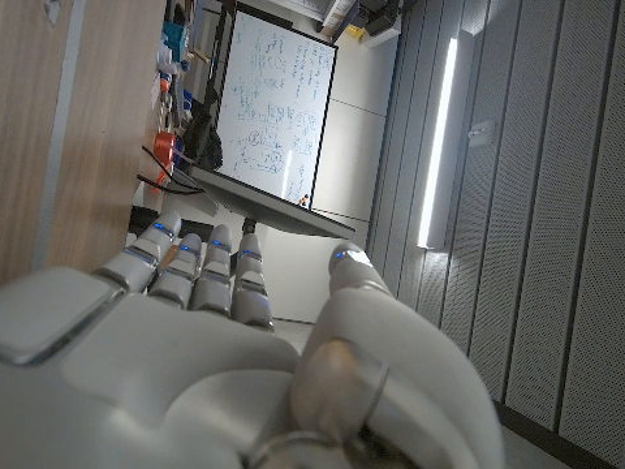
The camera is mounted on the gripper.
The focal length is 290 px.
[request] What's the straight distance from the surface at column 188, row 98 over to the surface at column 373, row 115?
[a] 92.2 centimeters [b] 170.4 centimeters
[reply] b
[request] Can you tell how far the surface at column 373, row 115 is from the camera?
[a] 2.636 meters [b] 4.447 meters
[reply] a
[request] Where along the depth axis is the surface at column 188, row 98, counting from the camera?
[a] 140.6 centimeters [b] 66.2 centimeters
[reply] a
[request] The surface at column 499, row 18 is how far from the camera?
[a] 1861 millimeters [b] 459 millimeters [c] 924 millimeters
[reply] a
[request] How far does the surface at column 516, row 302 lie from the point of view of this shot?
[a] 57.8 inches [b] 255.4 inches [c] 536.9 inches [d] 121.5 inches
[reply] a
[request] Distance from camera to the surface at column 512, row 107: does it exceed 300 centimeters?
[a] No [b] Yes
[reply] a
